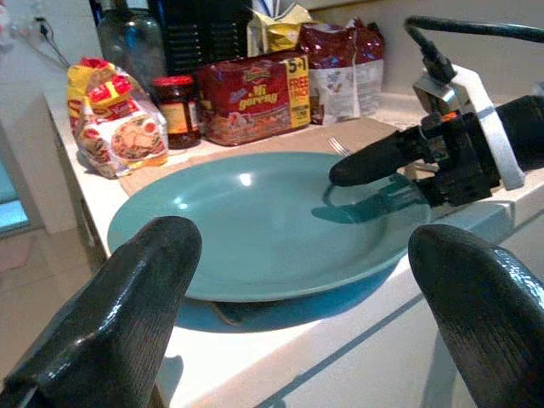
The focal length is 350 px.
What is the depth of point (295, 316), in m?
0.200
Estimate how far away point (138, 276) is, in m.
0.068
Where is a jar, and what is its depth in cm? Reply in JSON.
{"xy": [174, 91], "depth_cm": 50.1}
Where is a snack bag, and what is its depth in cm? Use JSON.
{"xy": [117, 127], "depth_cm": 42.1}
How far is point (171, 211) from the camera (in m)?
0.291
